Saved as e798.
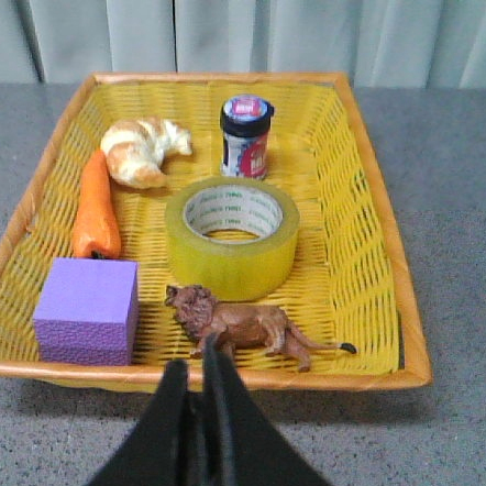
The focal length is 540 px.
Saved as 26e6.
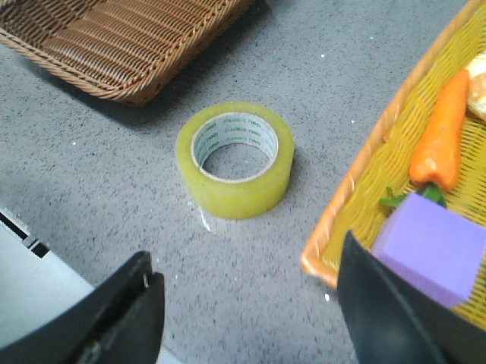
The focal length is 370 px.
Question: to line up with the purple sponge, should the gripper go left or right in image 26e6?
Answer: Right.

